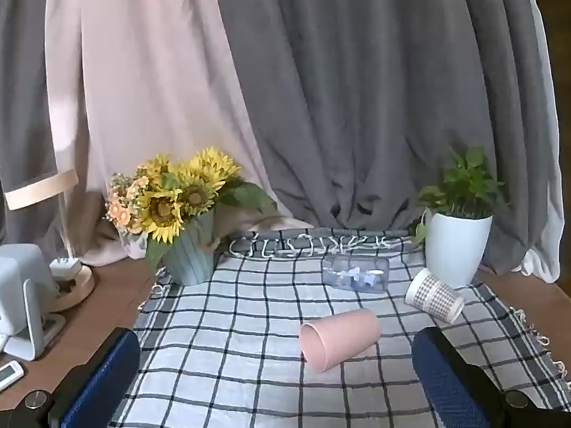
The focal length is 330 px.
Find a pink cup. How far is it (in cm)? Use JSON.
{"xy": [340, 337], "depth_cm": 42.3}
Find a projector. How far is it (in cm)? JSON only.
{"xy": [5, 296], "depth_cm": 40.0}
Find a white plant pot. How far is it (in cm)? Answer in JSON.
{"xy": [456, 247], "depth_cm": 54.6}
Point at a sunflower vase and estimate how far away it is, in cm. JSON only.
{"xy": [187, 255], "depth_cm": 64.5}
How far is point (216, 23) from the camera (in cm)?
61.7
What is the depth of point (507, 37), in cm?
41.8
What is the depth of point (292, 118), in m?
0.644
